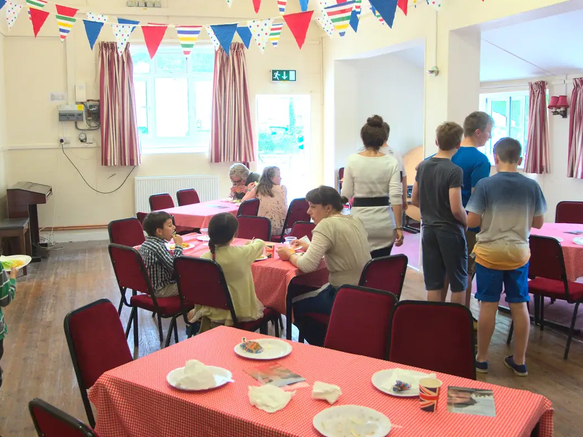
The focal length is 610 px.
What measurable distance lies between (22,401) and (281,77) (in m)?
6.97

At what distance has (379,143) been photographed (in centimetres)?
442

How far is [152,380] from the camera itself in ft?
7.36

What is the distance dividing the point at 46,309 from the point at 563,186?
6920 mm

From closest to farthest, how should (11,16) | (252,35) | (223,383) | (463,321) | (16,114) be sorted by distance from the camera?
(223,383)
(463,321)
(11,16)
(252,35)
(16,114)

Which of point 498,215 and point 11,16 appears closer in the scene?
point 498,215

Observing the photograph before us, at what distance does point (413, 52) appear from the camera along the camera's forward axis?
943 cm

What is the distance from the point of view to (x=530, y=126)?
893 centimetres

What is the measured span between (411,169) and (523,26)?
2675 millimetres

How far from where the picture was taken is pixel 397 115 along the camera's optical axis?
9.99 meters

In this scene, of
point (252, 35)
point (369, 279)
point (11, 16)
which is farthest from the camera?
point (252, 35)

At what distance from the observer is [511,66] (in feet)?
28.9

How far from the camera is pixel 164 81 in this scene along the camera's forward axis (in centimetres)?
933

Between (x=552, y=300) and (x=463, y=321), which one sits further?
(x=552, y=300)

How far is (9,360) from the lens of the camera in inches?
170

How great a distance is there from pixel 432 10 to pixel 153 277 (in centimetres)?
431

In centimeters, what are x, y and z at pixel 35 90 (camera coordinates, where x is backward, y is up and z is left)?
(-855, 183, 366)

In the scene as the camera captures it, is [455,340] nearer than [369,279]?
Yes

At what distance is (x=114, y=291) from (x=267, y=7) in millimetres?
5301

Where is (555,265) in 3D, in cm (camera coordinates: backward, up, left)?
(-446, -33, -184)

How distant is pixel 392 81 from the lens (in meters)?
9.90

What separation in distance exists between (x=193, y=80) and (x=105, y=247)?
115 inches

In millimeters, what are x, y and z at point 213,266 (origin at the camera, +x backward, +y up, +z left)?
(-3550, -276, 458)
